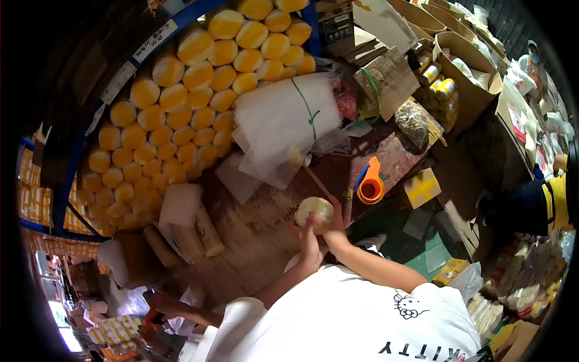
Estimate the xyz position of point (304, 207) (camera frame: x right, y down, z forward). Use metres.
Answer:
(0.014, 0.059, 0.437)

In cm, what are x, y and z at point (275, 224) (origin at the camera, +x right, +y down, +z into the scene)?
(-8.6, 15.5, 68.0)

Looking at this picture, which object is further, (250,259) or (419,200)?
(419,200)

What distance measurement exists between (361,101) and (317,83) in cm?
24.4

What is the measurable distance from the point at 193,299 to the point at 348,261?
603mm

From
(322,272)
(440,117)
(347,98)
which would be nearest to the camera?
(322,272)

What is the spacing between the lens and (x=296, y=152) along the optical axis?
0.65m

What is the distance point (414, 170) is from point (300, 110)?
110.4 cm

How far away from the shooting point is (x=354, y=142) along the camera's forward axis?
0.71 m

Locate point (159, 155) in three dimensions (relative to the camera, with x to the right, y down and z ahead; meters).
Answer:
(-0.508, -0.100, 0.528)

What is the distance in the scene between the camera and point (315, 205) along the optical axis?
0.43m

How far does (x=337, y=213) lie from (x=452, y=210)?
123.9cm

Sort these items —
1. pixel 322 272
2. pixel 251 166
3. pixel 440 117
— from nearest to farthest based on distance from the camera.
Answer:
pixel 322 272
pixel 251 166
pixel 440 117

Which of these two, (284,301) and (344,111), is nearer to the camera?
(284,301)

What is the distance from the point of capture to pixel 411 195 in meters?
1.01

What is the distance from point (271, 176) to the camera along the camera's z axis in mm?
649

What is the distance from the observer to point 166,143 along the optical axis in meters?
0.52

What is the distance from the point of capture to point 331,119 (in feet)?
2.12

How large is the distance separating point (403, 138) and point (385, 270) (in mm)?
561

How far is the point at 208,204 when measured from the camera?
0.75 m

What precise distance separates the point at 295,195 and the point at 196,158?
1.401 ft

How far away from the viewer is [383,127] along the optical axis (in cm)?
69.4

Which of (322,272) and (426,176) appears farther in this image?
(426,176)
